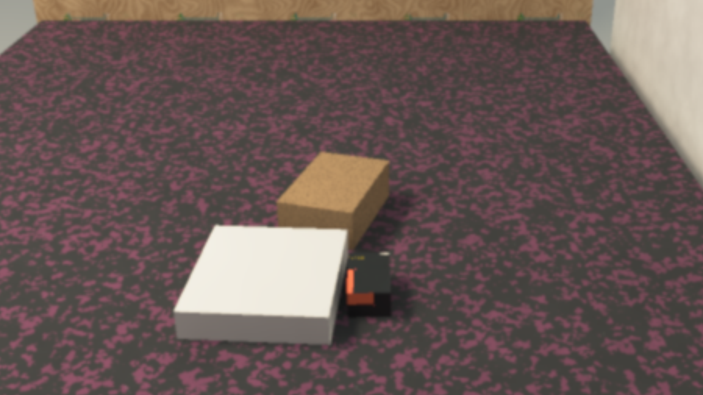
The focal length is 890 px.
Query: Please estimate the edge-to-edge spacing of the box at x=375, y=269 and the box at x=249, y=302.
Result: 0.7cm
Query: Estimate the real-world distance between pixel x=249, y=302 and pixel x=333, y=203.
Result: 19.5cm
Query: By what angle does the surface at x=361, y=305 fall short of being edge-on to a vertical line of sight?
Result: 0 degrees
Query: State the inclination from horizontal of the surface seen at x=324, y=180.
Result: 0 degrees
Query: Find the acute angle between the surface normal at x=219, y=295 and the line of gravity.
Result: 0 degrees
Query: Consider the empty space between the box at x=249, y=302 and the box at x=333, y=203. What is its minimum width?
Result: 1.2cm
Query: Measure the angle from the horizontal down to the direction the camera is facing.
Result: 28 degrees
